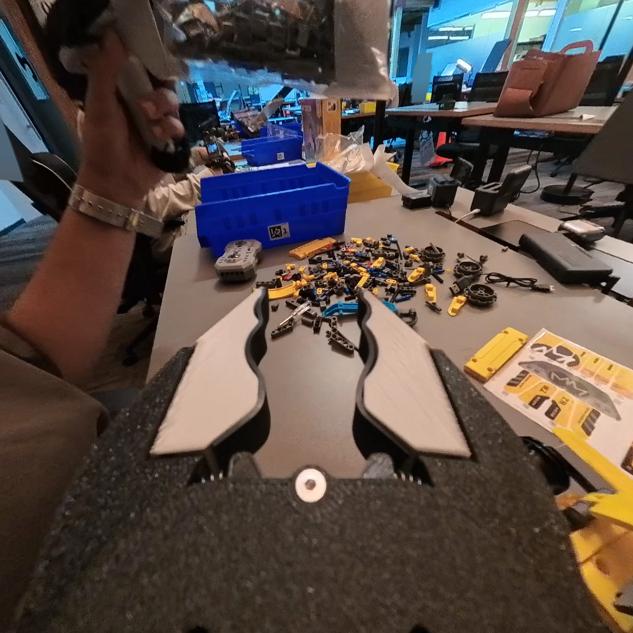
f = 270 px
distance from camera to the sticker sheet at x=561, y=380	10 inches.
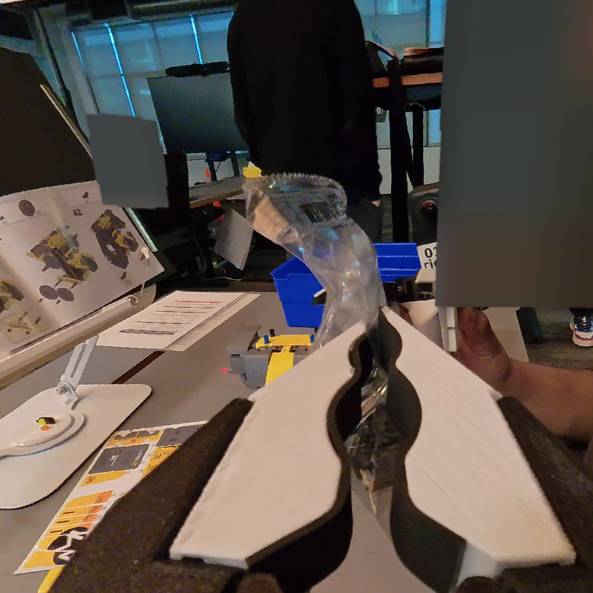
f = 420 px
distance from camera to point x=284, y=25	54 inches.
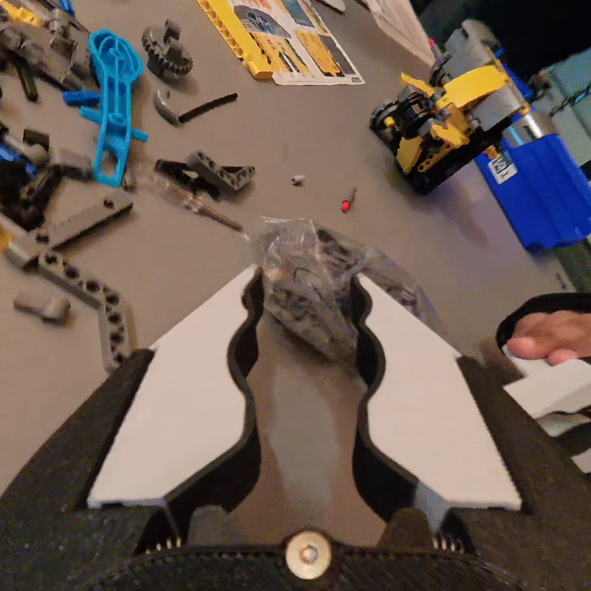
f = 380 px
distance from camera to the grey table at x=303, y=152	12 inches.
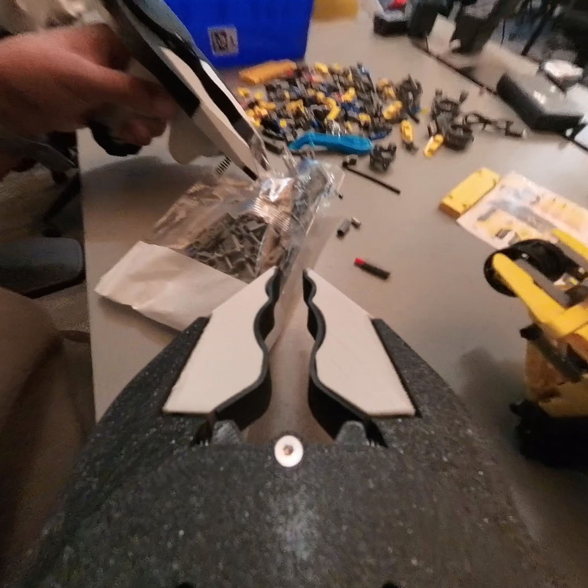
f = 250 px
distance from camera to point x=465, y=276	8 inches.
